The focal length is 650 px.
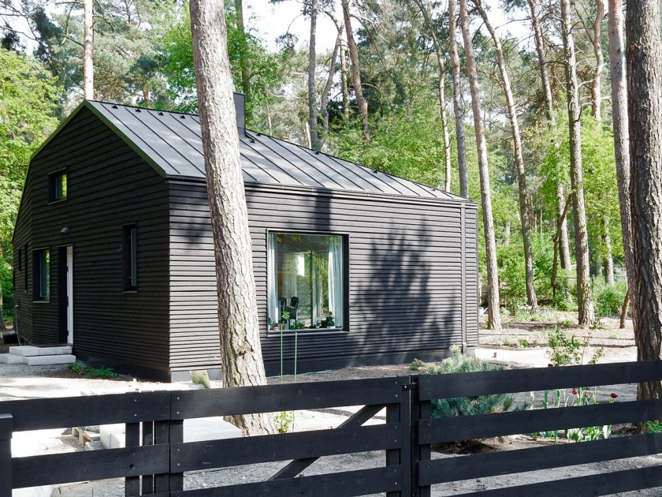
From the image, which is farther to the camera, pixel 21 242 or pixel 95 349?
pixel 21 242

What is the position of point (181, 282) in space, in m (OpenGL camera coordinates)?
(-2.27, -0.51, -9.88)

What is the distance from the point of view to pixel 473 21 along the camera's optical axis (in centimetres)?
2304

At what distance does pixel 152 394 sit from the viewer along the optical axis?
282 cm

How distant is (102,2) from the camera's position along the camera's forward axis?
2796cm

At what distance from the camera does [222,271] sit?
6.35 metres

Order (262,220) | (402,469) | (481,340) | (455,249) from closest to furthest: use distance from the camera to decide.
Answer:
(402,469), (262,220), (455,249), (481,340)

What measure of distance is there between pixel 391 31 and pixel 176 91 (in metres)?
8.48

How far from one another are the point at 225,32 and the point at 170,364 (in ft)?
16.6

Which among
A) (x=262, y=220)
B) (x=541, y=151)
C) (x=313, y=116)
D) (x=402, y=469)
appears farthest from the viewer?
(x=541, y=151)

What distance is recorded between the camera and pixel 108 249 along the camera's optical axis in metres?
11.5

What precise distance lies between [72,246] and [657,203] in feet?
35.7

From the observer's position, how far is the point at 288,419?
6535mm

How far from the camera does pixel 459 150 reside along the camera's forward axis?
61.9ft

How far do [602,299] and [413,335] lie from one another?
12707mm

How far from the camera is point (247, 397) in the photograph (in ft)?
9.89

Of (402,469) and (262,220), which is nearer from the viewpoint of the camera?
(402,469)

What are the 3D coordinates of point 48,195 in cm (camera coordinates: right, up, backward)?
(-611, 115, -1406)

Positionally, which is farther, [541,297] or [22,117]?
[541,297]

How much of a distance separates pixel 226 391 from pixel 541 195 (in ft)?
91.8

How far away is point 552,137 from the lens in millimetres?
21400

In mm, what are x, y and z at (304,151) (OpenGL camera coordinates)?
(-556, 2048, -13679)

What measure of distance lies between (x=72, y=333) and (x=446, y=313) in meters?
7.55
